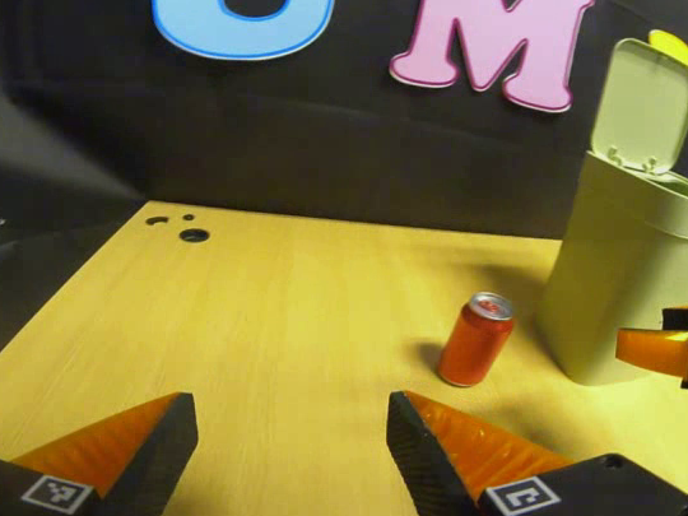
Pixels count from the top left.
camera range to the surface at (143, 474): 8.8 cm
camera-to-surface at (144, 175) distance: 66.4 cm
camera-to-surface at (524, 139) distance: 68.1 cm
spatial distance the surface at (144, 175) to the surface at (314, 57): 38.5 cm
